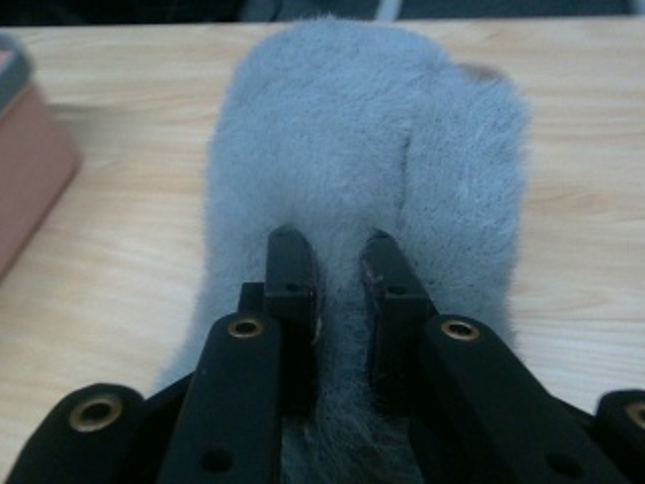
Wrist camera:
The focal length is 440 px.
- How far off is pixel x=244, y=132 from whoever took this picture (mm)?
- 132 mm
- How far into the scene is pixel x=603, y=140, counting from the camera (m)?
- 0.284 m
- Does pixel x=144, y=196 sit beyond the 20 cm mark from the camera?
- yes
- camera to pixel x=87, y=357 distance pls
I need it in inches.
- 8.7 in
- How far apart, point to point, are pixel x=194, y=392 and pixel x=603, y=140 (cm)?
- 30.8 cm
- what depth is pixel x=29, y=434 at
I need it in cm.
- 20.1 cm
